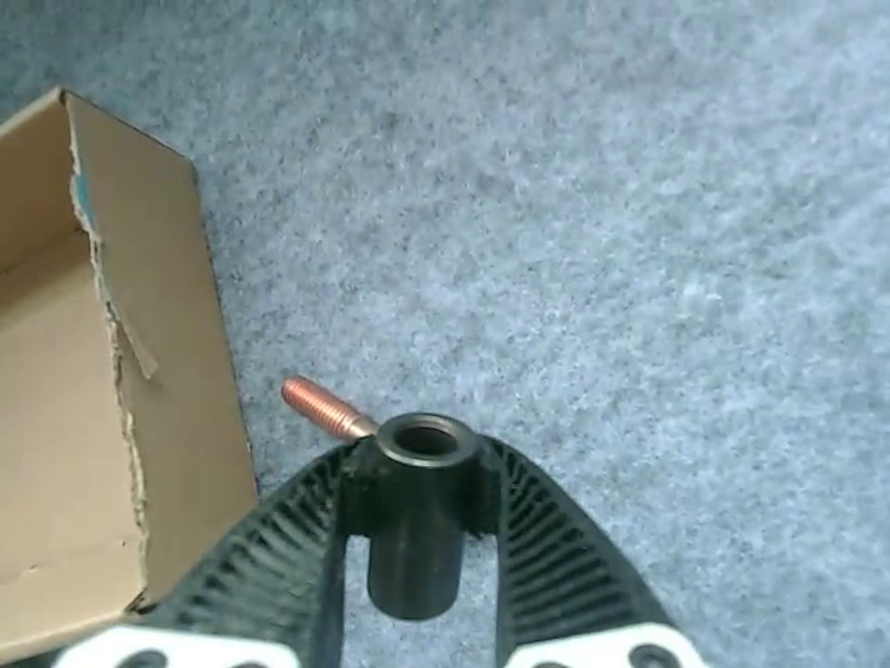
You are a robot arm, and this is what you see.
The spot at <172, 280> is 2 centimetres above the floor.
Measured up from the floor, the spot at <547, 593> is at 8 centimetres.
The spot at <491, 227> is 0 centimetres above the floor.
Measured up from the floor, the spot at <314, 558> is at 9 centimetres.
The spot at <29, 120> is 5 centimetres above the floor.
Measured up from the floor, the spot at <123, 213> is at 4 centimetres.
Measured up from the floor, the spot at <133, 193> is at 3 centimetres.
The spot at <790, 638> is 0 centimetres above the floor.
